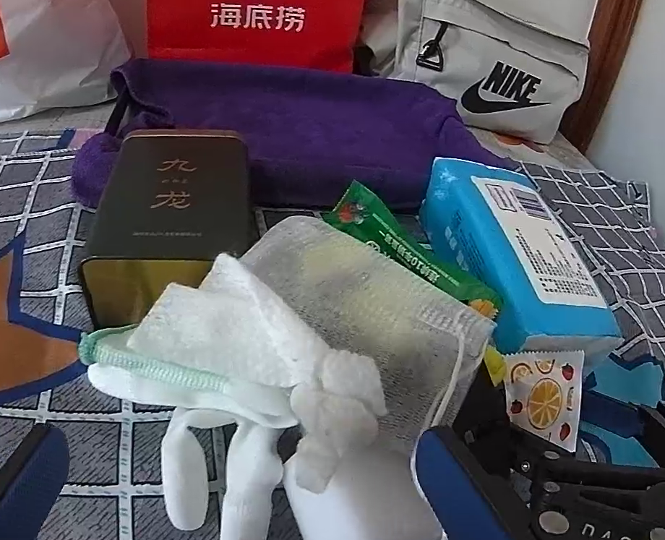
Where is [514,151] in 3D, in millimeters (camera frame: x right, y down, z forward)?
(237, -151, 523)

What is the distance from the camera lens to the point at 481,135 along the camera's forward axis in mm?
527

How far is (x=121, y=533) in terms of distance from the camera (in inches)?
5.52

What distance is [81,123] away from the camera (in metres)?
0.353

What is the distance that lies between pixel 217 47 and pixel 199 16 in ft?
0.133

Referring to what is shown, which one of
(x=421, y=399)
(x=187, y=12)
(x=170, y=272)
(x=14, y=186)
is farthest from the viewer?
(x=187, y=12)

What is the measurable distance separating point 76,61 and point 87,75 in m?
0.020

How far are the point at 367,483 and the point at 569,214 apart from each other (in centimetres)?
42.0

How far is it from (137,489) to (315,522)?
80mm

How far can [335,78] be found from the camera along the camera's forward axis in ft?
1.502

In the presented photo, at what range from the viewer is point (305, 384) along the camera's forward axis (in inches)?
5.55

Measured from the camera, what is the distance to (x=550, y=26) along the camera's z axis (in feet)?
1.982

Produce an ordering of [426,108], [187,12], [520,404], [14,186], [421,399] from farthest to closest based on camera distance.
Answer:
1. [426,108]
2. [187,12]
3. [14,186]
4. [520,404]
5. [421,399]

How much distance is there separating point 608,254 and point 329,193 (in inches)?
11.97

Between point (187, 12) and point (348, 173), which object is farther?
point (187, 12)

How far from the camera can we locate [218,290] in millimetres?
157

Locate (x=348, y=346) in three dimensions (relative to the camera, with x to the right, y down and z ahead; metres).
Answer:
(0.006, 0.028, 0.162)

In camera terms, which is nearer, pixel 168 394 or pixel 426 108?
pixel 168 394

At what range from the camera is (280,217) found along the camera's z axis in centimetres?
30.8

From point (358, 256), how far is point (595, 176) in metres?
0.515

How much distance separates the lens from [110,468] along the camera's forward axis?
0.159 m

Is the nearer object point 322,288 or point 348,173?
point 322,288

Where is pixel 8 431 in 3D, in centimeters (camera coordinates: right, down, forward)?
(-14.5, 7.3, 15.3)
